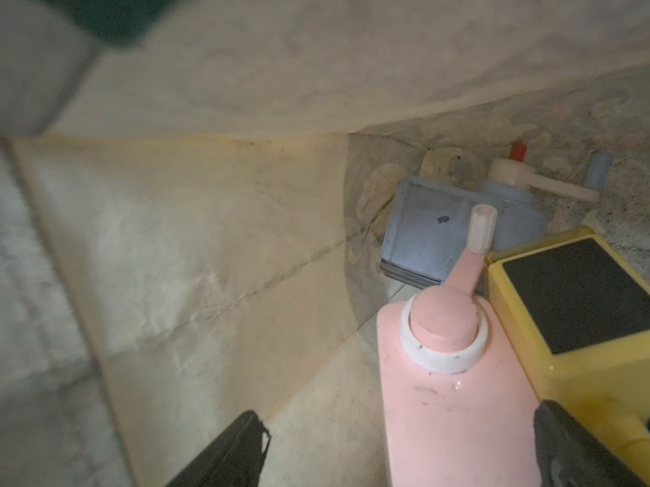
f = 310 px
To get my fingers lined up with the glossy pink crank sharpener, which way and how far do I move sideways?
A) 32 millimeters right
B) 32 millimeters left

A

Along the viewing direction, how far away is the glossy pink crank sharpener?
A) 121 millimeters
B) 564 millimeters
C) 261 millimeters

A

